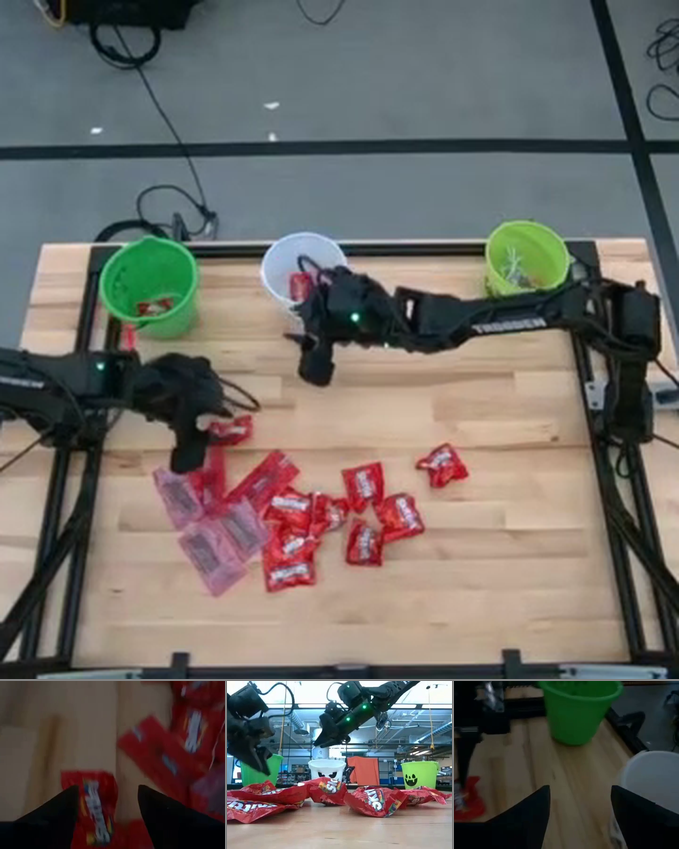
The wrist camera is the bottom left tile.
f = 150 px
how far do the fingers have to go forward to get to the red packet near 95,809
20 mm

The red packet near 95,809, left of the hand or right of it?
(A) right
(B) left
(B)

